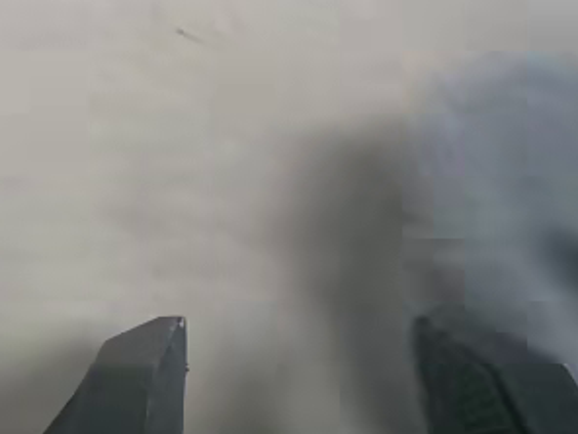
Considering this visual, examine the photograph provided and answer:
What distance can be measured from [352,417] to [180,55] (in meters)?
0.081

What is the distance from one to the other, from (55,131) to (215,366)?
0.164ft

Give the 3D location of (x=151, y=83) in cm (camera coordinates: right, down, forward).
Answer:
(-2.6, -2.5, 14.7)

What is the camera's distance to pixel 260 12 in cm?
17.7

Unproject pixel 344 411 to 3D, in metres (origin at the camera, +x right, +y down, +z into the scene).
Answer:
(0.008, 0.029, 0.113)

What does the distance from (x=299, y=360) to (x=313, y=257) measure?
2.2 centimetres

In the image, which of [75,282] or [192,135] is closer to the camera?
[75,282]

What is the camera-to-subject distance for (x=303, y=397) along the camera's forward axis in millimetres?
113

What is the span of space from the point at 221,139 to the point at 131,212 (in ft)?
0.088

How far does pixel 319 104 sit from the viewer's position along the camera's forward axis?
0.531 ft

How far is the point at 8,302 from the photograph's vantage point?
0.106m

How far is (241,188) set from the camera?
0.455 feet

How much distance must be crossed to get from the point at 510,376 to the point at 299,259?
0.058 m

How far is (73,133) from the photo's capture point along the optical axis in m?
0.131

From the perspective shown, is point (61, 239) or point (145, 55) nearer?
point (61, 239)

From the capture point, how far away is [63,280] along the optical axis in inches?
4.41

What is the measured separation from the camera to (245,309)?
0.399 feet

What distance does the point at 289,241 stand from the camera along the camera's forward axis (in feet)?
0.442

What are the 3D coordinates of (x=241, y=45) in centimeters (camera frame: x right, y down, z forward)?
(-1.0, -3.6, 16.6)

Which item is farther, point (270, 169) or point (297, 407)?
point (270, 169)
